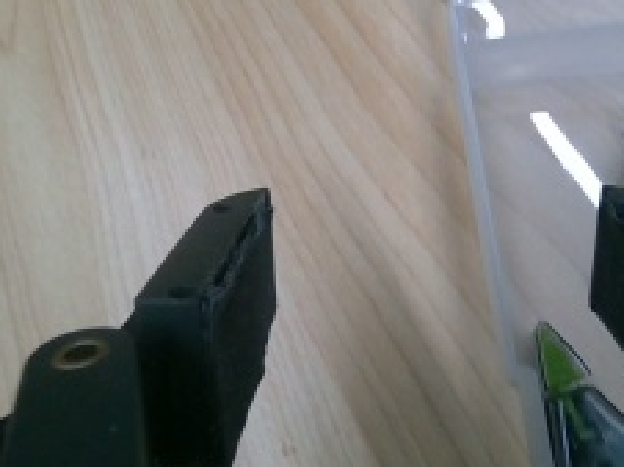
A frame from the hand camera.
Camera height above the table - 0.14m
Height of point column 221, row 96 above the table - 0.00m
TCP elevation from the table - 0.03m
